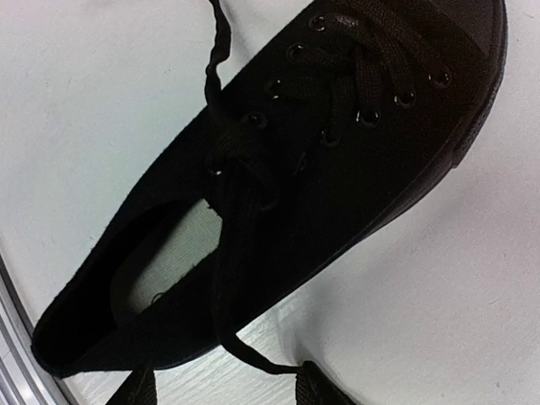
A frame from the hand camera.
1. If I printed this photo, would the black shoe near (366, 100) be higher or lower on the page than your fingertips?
higher
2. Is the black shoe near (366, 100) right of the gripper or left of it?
right
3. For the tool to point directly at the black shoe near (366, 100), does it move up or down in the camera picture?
up
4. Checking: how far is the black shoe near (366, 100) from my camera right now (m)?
0.098 m
